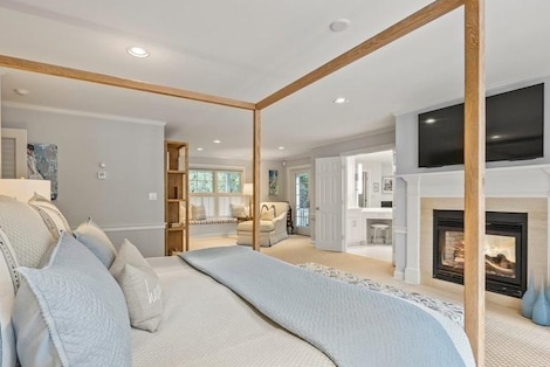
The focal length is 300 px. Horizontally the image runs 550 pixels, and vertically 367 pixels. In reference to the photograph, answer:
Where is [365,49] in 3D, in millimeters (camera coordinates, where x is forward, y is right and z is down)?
(1912, 554, -821)

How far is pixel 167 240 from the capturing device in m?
5.10

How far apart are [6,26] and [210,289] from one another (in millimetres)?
2356

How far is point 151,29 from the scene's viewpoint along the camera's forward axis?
7.22ft

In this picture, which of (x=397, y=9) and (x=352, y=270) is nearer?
(x=397, y=9)

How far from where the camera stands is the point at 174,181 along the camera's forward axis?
544 cm

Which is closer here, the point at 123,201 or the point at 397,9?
the point at 397,9

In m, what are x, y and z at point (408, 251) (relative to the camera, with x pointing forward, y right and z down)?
(4.19, 1.85, 0.96)

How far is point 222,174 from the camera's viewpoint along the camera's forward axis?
8.89 meters

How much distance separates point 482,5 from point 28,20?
2680 millimetres

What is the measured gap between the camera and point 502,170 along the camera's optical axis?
10.8 ft

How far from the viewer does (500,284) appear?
130 inches

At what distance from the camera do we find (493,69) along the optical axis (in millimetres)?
3020

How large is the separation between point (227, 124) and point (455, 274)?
391 centimetres

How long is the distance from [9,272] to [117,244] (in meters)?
4.03

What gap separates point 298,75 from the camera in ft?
10.1

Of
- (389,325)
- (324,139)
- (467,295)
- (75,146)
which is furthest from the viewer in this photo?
(324,139)

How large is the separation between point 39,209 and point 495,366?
2990 millimetres

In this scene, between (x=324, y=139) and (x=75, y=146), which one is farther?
(x=324, y=139)

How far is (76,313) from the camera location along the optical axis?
684 mm

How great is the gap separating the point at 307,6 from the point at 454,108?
8.86 ft

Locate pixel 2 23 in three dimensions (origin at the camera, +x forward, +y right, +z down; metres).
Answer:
(2.07, -1.90, -1.11)

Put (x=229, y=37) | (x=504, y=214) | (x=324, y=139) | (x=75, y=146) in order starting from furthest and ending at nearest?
(x=324, y=139) → (x=75, y=146) → (x=504, y=214) → (x=229, y=37)
